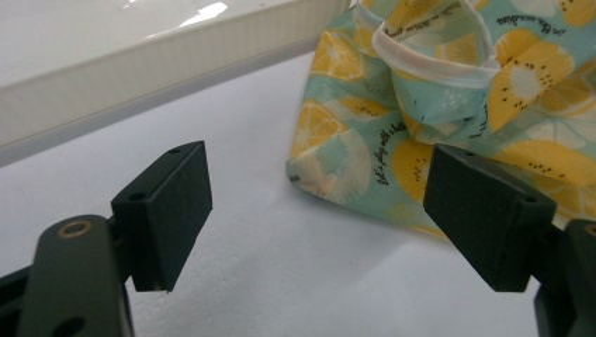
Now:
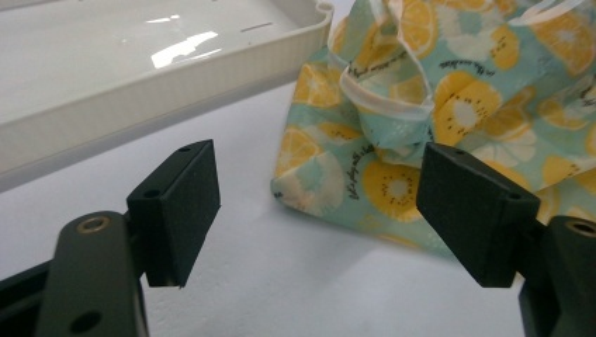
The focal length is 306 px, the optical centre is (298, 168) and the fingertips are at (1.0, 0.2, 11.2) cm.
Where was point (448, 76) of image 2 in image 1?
[506, 35]
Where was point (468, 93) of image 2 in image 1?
[530, 57]
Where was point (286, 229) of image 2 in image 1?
[303, 218]
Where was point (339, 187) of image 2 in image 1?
[365, 170]
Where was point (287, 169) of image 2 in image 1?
[305, 149]
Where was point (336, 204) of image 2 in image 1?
[362, 190]
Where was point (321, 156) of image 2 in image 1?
[344, 134]
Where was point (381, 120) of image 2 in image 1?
[429, 87]
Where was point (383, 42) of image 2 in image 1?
out of view
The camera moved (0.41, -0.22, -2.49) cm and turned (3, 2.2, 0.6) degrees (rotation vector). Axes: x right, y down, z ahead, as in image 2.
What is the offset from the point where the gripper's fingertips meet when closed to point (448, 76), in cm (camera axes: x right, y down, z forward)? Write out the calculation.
In image 1: (506, 35)
Lens distortion: small
With the camera's turn undone = (506, 35) rotated by (-3, -2.2, -0.6) degrees = (484, 55)
Disparity in x = 484 − 448 = 36 px
Pixels from centre = 484 − 298 = 186 px
Depth = (focal length × move right − pixels from centre × move ahead) / disparity = (306 × 0.41 − 186 × (-2.49)) / 36 = (125.46 − (-463.14)) / 36 = 588.6 / 36 = 16.4 cm
Right of the camera = (x − centre x) × depth / focal length = (448 − 298) × 16.4 / 306 = 8.0 cm
Down from the camera = (y − centre y) × depth / focal length = (76 − 168) × 16.4 / 306 = -4.9 cm
From the fingertips = (right, down, depth) − fingertips = (8.0, -4.9, 16.4) − (1.0, 0.2, 11.2) = (7.0, -5.1, 5.2) cm
Between the fingers? no
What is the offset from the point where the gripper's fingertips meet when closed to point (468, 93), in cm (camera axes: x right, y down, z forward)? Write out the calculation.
In image 1: (530, 57)
Lens distortion: small
With the camera's turn undone = (530, 57) rotated by (-3, -2.2, -0.6) degrees = (507, 75)
Disparity in x = 507 − 468 = 39 px
Pixels from centre = 507 − 298 = 209 px
Depth = (focal length × move right − pixels from centre × move ahead) / disparity = (306 × 0.41 − 209 × (-2.49)) / 39 = (125.46 − (-520.41)) / 39 = 645.87 / 39 = 16.6 cm
Right of the camera = (x − centre x) × depth / focal length = (468 − 298) × 16.6 / 306 = 9.2 cm
Down from the camera = (y − centre y) × depth / focal length = (93 − 168) × 16.6 / 306 = -4.1 cm
From the fingertips = (right, down, depth) − fingertips = (9.2, -4.1, 16.6) − (1.0, 0.2, 11.2) = (8.2, -4.3, 5.4) cm
Between the fingers? no
